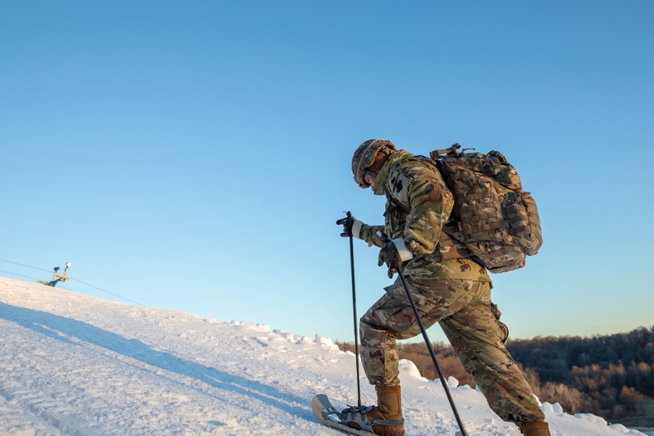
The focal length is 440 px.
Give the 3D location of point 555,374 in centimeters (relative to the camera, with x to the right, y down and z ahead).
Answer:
(3991, 2719, 7659)

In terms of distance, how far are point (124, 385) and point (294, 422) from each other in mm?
1448

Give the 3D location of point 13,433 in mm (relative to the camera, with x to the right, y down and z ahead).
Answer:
(-1738, 1195, 2530)

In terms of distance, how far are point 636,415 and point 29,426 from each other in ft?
284

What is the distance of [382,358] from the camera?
3.68 m

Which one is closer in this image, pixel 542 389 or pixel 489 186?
pixel 489 186

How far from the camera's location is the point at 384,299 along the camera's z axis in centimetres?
376

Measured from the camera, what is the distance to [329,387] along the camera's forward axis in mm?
5353

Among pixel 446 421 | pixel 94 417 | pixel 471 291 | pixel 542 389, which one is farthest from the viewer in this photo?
pixel 542 389

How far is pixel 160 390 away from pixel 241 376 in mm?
1518

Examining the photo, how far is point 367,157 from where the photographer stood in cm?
406

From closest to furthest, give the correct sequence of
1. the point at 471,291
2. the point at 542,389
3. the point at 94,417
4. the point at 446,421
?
the point at 94,417 < the point at 471,291 < the point at 446,421 < the point at 542,389

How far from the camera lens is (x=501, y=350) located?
11.4 feet

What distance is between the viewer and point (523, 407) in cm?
322

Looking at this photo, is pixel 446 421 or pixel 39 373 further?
pixel 446 421

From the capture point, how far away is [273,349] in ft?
23.3

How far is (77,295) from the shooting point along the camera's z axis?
33.7ft

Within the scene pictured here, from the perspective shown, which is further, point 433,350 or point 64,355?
point 64,355

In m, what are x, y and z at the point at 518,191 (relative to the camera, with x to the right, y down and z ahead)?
(1.59, -0.22, 3.64)

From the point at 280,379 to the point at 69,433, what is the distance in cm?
294

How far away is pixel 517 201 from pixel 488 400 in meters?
1.57

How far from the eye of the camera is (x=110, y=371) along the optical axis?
4.20 meters

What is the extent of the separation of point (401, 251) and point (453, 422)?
2352 mm
